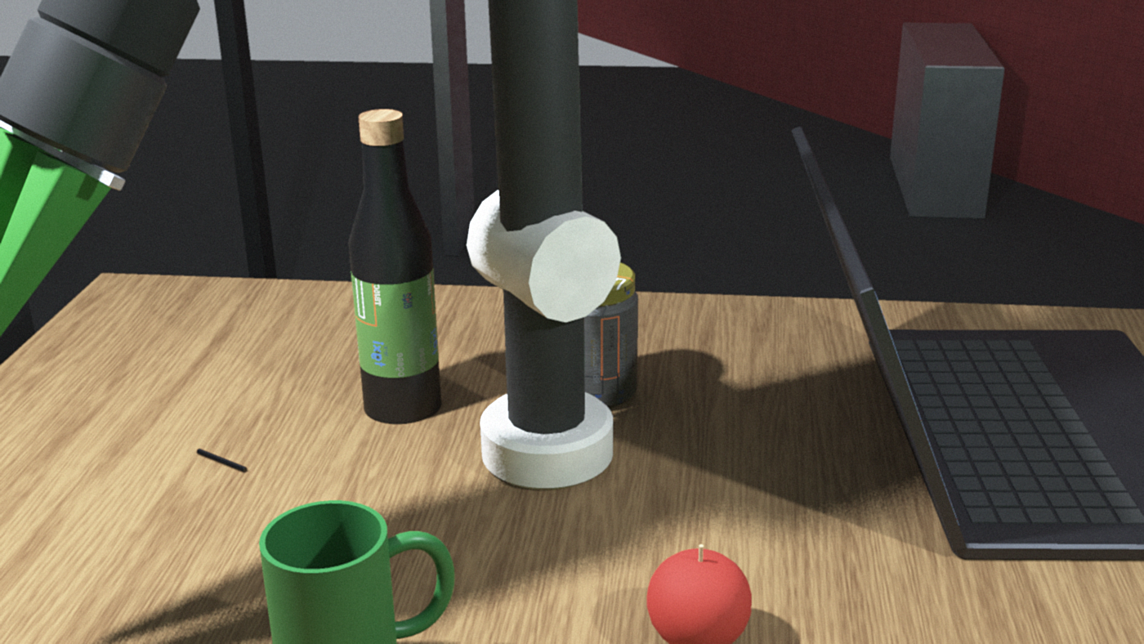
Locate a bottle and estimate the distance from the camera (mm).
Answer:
[393, 283], 938 mm

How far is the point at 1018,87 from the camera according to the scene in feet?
12.817

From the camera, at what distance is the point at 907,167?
12.503 ft

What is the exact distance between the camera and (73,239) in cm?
365.4

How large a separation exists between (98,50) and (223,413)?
42.0cm

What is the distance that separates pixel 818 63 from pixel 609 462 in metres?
3.902

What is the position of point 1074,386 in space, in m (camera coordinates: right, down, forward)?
(0.384, 0.050, 1.003)

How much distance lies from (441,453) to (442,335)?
19.5cm

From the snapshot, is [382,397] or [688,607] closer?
[688,607]

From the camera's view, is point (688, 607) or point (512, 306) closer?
point (688, 607)

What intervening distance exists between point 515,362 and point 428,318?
10.7 cm

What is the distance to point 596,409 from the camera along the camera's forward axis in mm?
933

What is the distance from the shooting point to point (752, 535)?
851 millimetres

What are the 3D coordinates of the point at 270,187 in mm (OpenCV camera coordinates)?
(-926, -413, 4028)

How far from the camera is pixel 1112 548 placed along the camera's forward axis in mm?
816

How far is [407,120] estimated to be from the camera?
465.4 centimetres

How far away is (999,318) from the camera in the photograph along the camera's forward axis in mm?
1143

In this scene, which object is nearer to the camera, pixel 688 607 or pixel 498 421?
pixel 688 607
